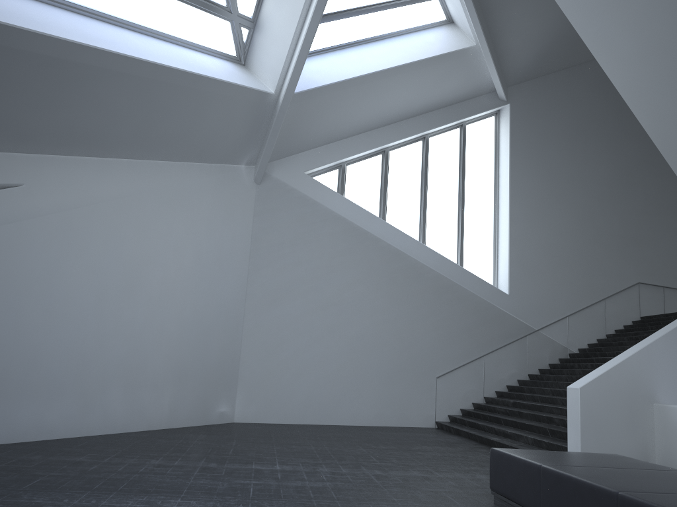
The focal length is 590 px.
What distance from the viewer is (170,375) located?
36.7 ft

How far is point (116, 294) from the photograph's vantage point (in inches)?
394

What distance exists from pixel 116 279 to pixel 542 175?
1306cm

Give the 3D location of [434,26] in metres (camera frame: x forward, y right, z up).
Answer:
(15.32, 2.50, 5.95)

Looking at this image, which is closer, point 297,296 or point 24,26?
point 24,26

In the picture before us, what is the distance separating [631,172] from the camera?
1951cm

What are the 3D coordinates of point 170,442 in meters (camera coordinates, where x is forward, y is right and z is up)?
(9.26, -2.65, -2.99)

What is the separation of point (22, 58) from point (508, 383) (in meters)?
13.7

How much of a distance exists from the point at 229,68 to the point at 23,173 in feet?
15.4

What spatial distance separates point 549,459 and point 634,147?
55.9 feet

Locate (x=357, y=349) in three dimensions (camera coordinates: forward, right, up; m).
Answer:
(14.54, 0.47, -2.39)

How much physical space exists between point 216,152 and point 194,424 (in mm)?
5647

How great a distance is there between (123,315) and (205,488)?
4.91 m

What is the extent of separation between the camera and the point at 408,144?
55.1 feet

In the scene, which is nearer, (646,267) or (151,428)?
(151,428)

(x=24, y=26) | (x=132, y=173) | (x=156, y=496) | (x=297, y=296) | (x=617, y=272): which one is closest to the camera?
(x=156, y=496)

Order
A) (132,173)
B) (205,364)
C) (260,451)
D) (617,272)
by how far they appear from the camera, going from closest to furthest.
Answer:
(260,451) < (132,173) < (205,364) < (617,272)

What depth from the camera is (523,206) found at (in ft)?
57.1

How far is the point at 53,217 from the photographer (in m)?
8.91

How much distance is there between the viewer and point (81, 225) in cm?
937

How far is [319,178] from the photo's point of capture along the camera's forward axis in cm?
1554

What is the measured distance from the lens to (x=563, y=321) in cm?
1733

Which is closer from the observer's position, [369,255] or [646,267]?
[369,255]
